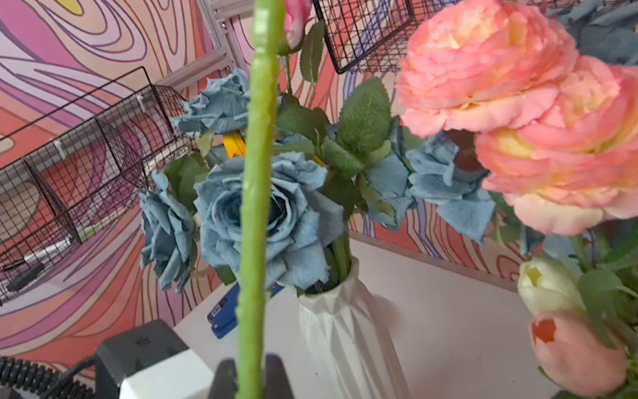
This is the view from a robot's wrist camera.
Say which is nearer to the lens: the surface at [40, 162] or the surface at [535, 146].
Closer: the surface at [535, 146]

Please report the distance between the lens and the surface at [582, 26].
The depth is 0.259 meters.

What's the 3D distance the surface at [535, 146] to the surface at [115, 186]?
It's about 0.687 meters.

